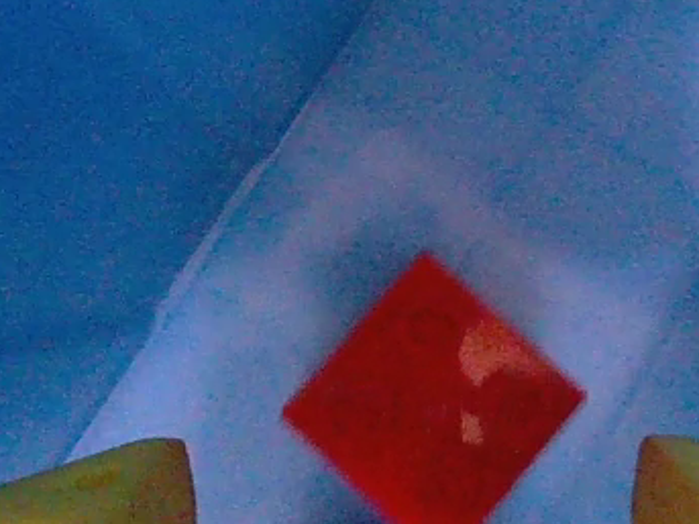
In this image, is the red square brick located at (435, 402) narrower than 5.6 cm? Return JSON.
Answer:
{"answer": true}
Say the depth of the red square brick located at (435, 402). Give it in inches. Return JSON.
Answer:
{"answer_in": 4.4}
